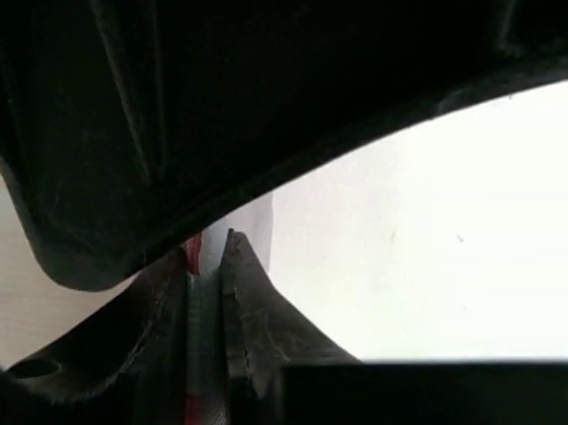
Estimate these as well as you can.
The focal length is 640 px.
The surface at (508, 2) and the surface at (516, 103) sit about 0.37 metres from each other.
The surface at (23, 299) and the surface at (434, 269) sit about 0.23 metres from each other.
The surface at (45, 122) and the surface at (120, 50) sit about 0.02 metres from each other.
